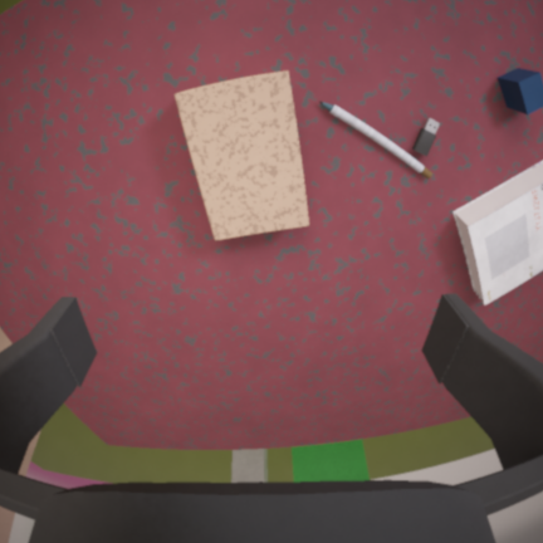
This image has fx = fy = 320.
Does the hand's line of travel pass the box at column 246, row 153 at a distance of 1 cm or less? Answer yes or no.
No.

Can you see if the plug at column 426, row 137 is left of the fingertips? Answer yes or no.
No.

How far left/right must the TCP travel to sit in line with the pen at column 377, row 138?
Right by 0.104 m.

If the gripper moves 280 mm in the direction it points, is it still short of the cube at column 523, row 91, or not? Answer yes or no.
No.

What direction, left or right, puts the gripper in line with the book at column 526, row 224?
Right.

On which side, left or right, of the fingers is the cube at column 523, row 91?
Right.

